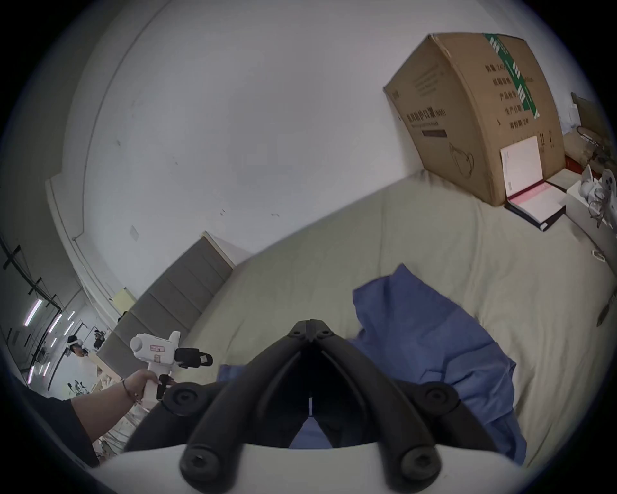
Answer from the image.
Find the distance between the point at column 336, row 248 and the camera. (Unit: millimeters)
approx. 677 mm

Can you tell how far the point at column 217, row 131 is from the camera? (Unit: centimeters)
approx. 89.2 cm

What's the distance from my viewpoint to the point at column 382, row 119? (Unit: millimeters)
approx. 748 mm

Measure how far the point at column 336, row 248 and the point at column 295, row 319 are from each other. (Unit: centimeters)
approx. 31.3 cm

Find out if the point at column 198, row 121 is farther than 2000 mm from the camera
no

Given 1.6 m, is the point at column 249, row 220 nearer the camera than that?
yes

